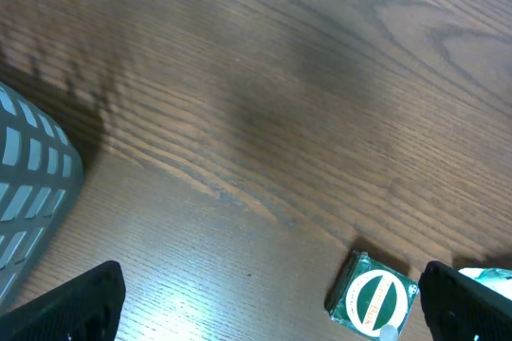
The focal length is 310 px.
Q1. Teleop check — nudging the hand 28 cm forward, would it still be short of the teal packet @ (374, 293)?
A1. no

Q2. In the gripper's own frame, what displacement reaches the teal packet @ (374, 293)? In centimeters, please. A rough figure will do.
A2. 9 cm to the right, 14 cm down, 12 cm forward

